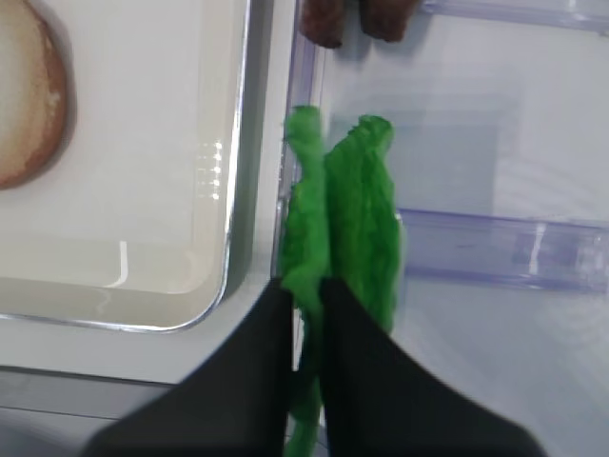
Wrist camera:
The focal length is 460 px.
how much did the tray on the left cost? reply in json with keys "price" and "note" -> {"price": null, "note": "can't tell the price from a photo"}
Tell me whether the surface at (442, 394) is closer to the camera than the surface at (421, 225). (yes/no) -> Yes.
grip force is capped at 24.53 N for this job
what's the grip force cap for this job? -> 24.53 N
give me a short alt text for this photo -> gripper over toy-like food in trays
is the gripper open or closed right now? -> looks closed on something green
